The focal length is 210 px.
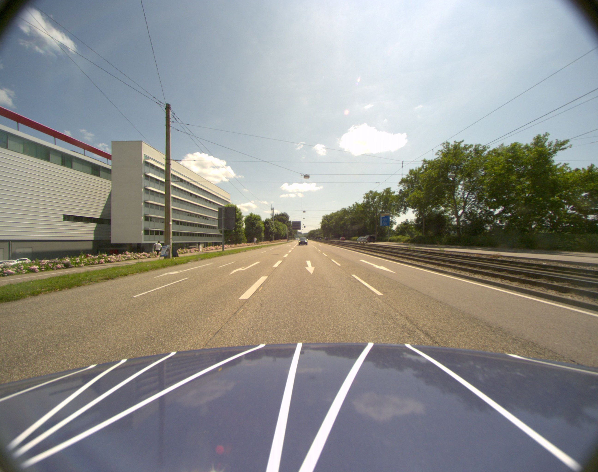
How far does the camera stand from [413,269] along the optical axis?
1023cm

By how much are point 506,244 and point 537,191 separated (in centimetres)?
664

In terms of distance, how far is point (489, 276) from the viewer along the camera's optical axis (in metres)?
7.85

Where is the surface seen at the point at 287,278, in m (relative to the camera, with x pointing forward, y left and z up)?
(8.74, 0.53, -1.65)

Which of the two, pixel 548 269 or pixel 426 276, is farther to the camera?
pixel 548 269

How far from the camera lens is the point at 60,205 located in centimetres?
4807

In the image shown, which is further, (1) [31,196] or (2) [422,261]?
(1) [31,196]

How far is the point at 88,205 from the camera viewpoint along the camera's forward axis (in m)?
54.3

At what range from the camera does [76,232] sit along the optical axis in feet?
168

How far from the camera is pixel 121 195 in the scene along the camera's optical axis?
5057 centimetres

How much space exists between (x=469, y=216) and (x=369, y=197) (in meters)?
37.8

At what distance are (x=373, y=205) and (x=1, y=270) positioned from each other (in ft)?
230

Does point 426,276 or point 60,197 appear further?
point 60,197

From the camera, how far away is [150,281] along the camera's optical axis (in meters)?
8.95

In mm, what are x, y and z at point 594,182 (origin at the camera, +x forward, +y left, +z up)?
(19605, -27477, 5193)

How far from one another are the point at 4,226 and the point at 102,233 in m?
18.8

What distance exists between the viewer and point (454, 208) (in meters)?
38.7

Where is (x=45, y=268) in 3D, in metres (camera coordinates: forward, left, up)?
(11.04, 13.40, -1.60)

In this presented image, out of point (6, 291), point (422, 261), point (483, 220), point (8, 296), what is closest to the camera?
point (8, 296)

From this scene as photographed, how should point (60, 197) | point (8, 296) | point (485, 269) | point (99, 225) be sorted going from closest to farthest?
point (8, 296) < point (485, 269) < point (60, 197) < point (99, 225)

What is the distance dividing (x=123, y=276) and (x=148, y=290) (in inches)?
145

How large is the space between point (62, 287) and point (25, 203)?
2315 inches

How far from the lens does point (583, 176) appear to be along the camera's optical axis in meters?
20.5
